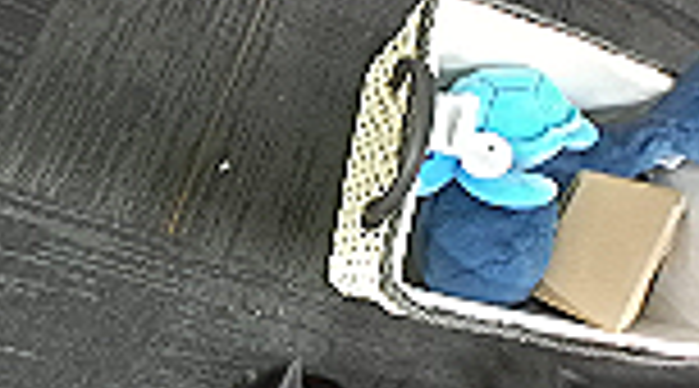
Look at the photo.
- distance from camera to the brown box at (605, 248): 14.9 in
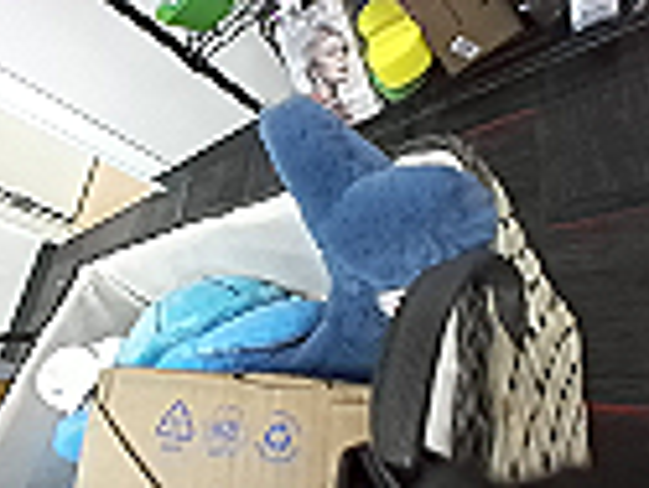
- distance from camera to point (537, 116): 39.7 in
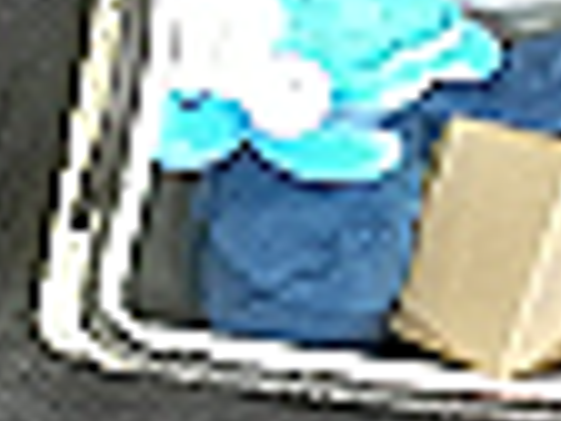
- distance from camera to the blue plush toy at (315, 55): 20.4 in
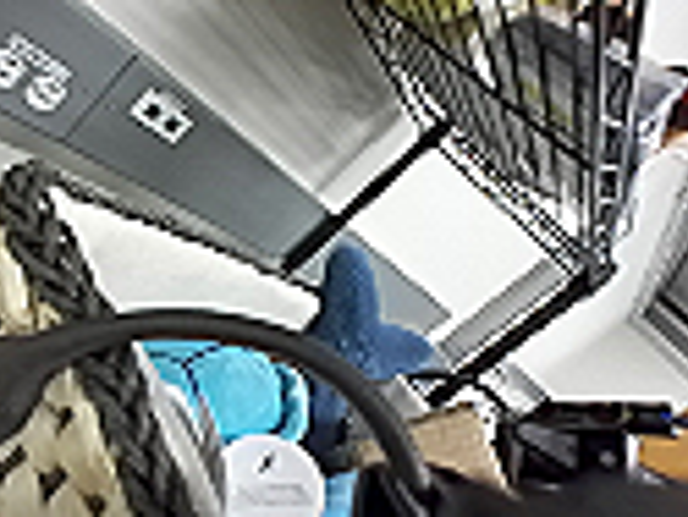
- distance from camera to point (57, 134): 19.0 in
